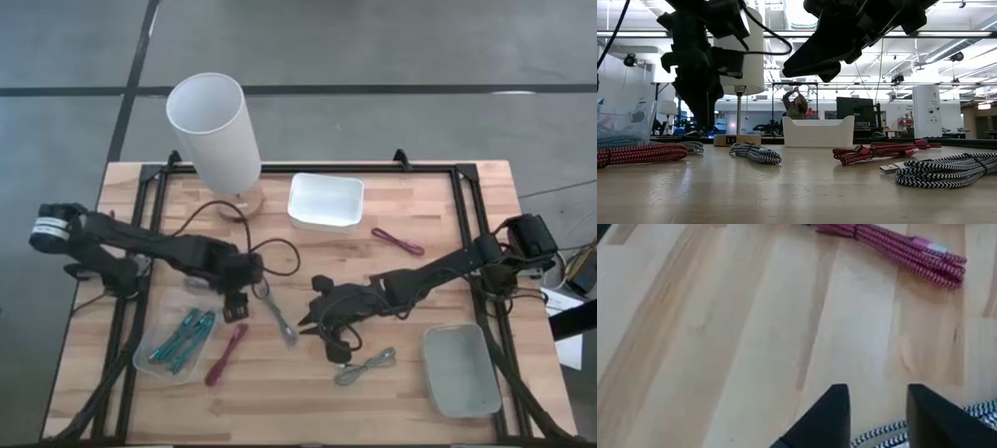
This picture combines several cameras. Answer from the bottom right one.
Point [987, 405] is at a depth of 20.1 centimetres.
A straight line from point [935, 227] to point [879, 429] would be 16.0 centimetres long.
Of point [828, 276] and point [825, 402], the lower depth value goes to point [825, 402].
